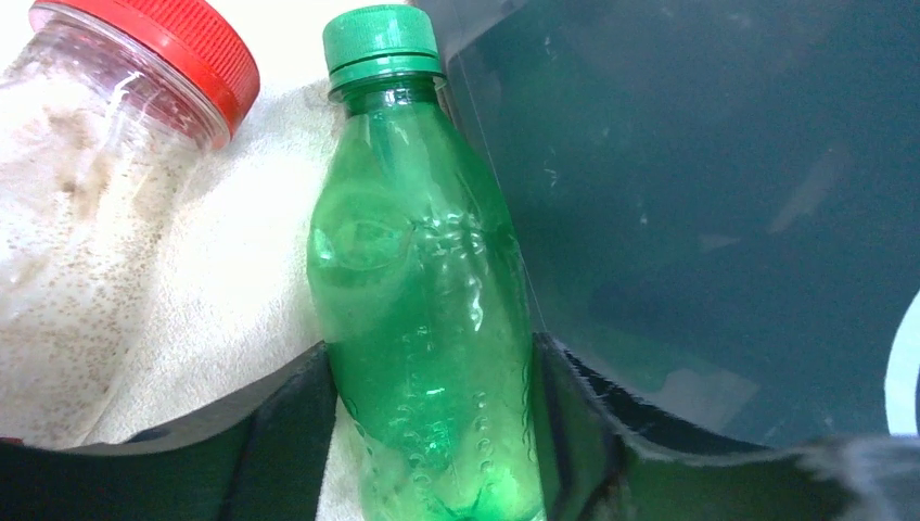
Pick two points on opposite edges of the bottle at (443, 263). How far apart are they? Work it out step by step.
Physical span ≈ 5.3 cm
Opposite edges: (310, 281), (518, 254)
Apparent span = sqrt((518 - 310)^2 + (281 - 254)^2) = 210 px
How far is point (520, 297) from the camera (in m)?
0.121
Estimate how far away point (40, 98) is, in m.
0.082
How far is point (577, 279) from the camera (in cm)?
13.8
